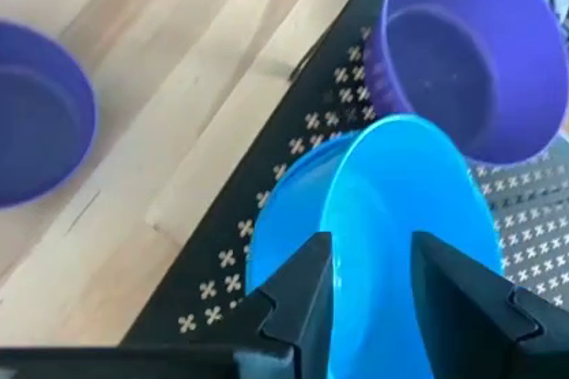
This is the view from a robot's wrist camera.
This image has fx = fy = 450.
The off-center distance of the purple bowl at <467, 48> from the gripper centerline is sixty-eight millimetres right.
The remaining forward travel before the fingers are even with the purple bowl at <467, 48> is one hundred ninety-two millimetres.
The blue bowl at <379, 187> is located ninety-one millimetres from the end effector's fingertips.
Aiming the end effector at the purple bowl at <467, 48> requires, in the camera image, a move up.
